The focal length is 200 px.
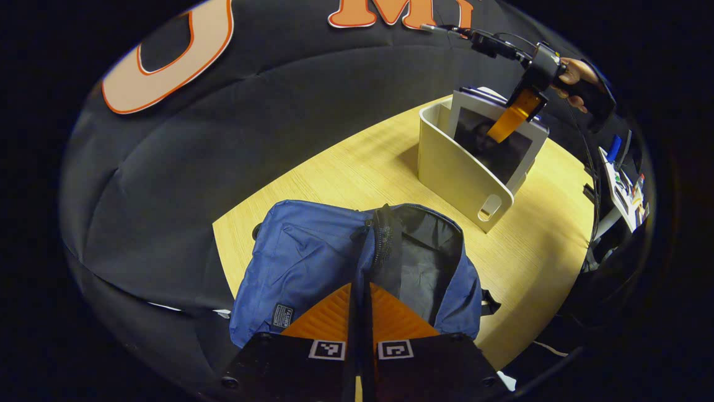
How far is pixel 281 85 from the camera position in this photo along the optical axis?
325mm

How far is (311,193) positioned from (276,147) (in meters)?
0.164

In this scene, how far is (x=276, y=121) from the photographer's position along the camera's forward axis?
39.8 cm

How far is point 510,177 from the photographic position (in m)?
0.258

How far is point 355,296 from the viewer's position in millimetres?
117

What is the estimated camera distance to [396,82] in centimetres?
49.9

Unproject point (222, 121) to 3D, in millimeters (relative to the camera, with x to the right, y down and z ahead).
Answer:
(-274, -190, 308)

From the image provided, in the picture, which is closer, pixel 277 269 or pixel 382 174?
pixel 277 269

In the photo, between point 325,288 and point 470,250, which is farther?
point 470,250

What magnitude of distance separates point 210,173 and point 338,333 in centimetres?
47.8

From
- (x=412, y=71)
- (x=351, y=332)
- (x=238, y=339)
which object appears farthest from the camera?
(x=412, y=71)

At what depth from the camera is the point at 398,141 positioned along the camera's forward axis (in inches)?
22.29

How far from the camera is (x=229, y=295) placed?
492 millimetres

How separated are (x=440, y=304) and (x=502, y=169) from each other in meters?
0.273

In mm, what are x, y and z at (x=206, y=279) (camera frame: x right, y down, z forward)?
(-465, 270, 432)

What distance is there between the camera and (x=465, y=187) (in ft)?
1.125

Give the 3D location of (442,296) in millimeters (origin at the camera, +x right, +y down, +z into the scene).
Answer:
(141, 173, 265)

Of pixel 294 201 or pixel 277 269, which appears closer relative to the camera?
pixel 277 269

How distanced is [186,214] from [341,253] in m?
0.445

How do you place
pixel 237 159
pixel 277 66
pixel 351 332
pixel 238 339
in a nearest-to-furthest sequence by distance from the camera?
pixel 351 332 → pixel 238 339 → pixel 277 66 → pixel 237 159

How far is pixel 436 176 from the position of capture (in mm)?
402

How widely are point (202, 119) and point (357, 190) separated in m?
0.400

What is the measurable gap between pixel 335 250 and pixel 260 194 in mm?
347
